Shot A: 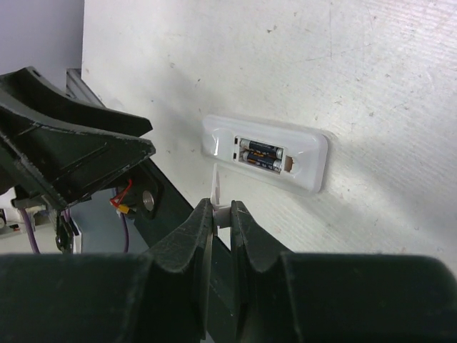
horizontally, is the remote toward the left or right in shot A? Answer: Right.
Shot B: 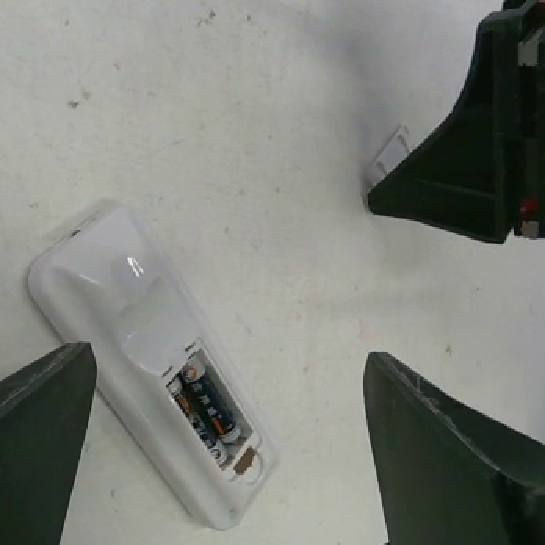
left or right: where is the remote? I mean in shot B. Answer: Left.
